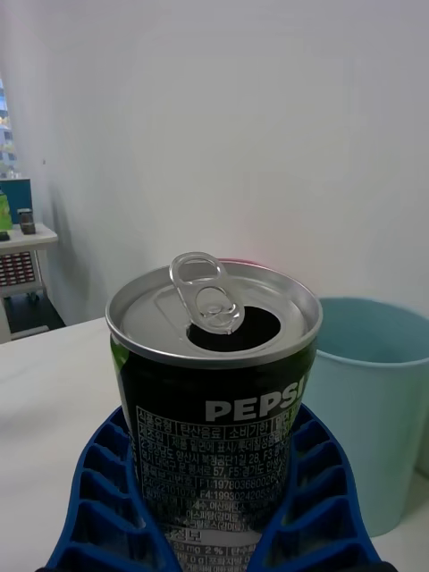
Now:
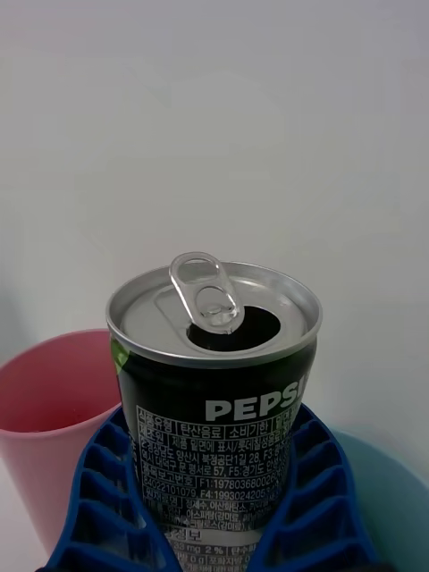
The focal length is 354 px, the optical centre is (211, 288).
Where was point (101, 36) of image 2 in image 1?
[267, 75]
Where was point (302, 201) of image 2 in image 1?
[376, 166]
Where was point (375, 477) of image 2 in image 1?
[405, 329]
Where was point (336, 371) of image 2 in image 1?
[387, 268]
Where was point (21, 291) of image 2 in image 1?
[156, 249]
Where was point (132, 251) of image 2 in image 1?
[262, 206]
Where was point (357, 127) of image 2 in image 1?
[408, 125]
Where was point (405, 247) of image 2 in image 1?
out of view
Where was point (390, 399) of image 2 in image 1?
[417, 280]
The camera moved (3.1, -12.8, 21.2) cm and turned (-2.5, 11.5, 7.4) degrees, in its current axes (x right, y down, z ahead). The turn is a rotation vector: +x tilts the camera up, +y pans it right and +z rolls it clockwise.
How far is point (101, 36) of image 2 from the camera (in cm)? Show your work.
Match in image 1: (267, 75)
Lens distortion: too large to triangulate
Depth ≈ 29.8 cm
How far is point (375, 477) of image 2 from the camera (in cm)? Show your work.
Match in image 1: (405, 329)
Lens distortion: small
With the camera's turn undone = (405, 329) rotated by (2.5, -11.5, -7.4) degrees = (323, 292)
Disparity in y = 292 - 477 = -185 px
Pixels from centre = 292 - 288 = 4 px
Depth = (focal length * move down - pixels from centre * move ahead) / disparity = (354 * (-12.8) - 4 * 21.2) / (-185) = (-4531.2 - 84.8) / (-185) = -4616 / (-185) = 25.0 cm
